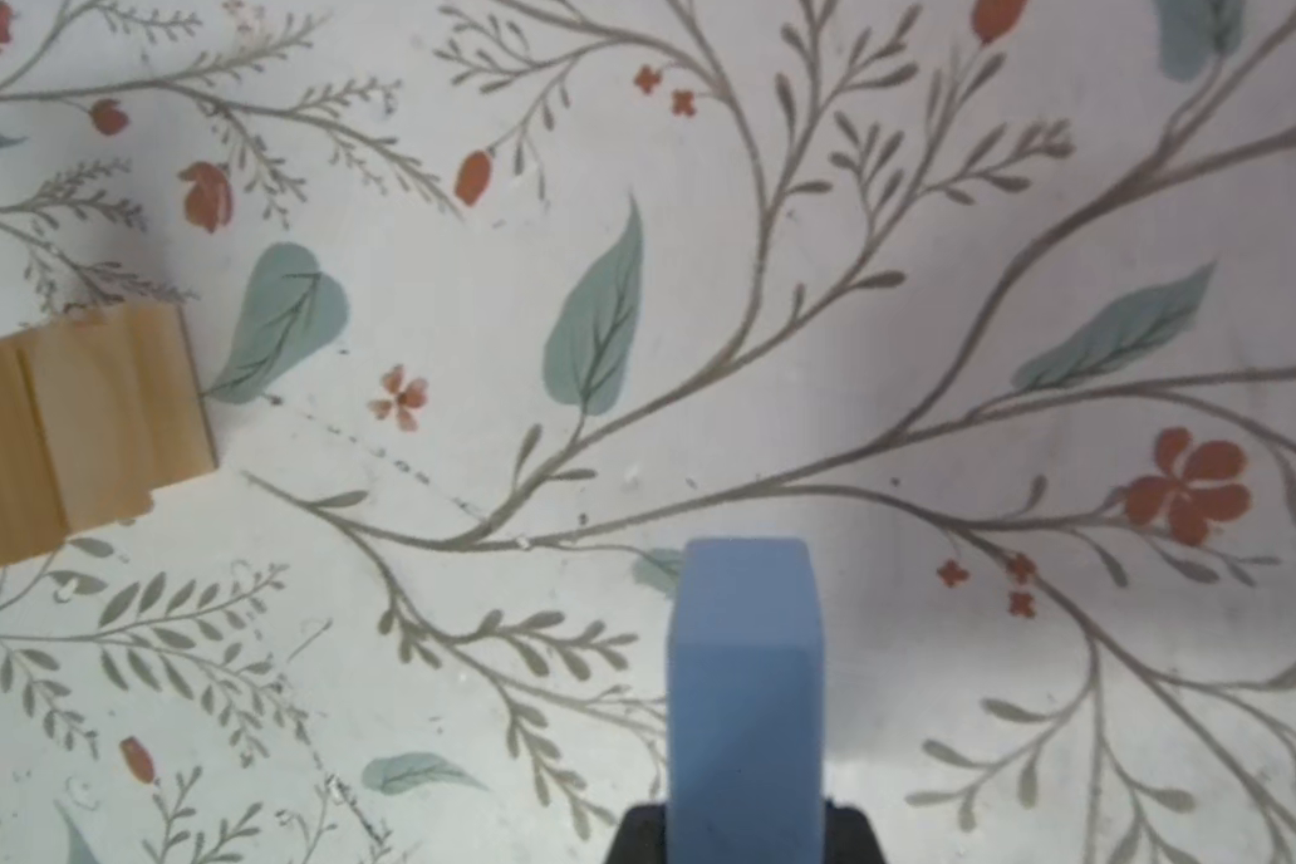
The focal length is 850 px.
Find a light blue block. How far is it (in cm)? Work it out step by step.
Position in the image: (744, 656)
Edges: (666, 844), (821, 844)
Apparent span = 821 - 666 = 155 px
Actual span: about 1.4 cm
Distance from the camera = focal length * actual span / apparent span = 850 * 1.4 / 155 = 7.7 cm
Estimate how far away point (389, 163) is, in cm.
14.1
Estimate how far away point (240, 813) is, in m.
0.16
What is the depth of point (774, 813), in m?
0.08
